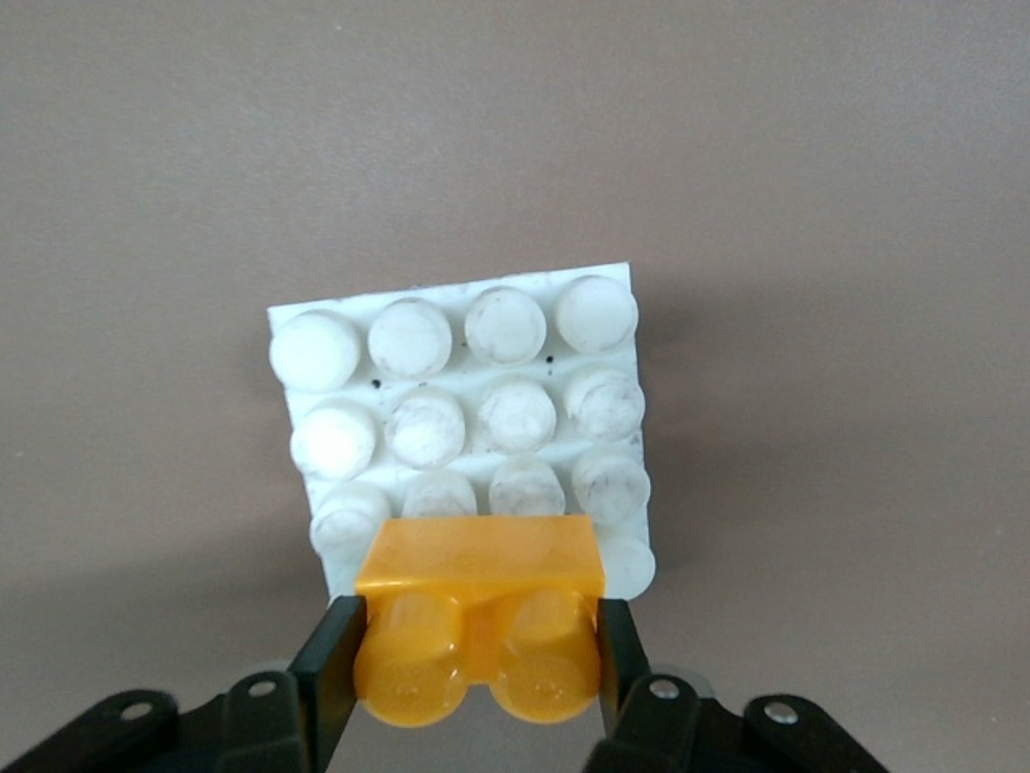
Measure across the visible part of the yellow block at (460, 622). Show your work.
Physical size ≈ 5.4 cm
Opposite edges: (367, 622), (596, 622)
Apparent size = 596 − 367 = 229 px
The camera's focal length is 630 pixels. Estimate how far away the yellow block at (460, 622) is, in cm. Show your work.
Distance from the camera = focal length × physical size ÷ apparent size = 630 × 5.4 ÷ 229 = 14.9 cm
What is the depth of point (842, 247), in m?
0.24
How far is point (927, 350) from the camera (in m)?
0.25
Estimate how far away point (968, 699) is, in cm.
29.8
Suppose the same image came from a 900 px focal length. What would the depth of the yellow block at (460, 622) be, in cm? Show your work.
Distance from the camera = focal length × physical size ÷ apparent size = 900 × 5.4 ÷ 229 = 21.2 cm
